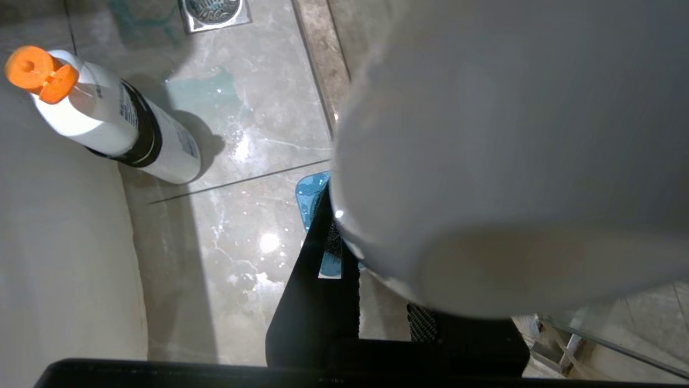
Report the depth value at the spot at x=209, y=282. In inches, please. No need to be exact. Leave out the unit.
19

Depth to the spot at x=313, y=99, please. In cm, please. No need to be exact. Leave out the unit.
53

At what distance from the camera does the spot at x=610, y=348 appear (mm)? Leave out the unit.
497

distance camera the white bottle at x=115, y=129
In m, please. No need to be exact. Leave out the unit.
0.29

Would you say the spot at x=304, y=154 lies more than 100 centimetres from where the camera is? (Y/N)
N

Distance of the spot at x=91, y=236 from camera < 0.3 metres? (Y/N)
N

